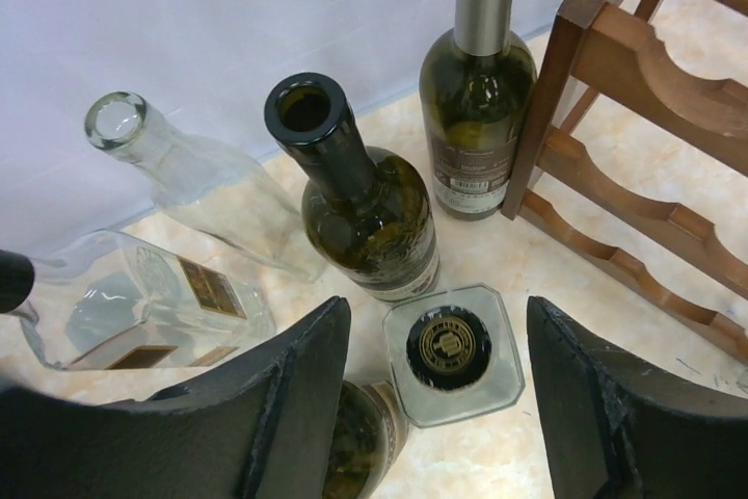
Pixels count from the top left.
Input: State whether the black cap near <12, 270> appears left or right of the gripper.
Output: My answer: left.
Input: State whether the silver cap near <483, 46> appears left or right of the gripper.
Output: My answer: right.
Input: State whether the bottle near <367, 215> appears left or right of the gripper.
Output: My answer: left.
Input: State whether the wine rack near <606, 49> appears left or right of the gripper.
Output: My answer: right.
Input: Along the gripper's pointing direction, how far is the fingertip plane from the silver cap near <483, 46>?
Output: Roughly 5.8 in ahead of the tips.
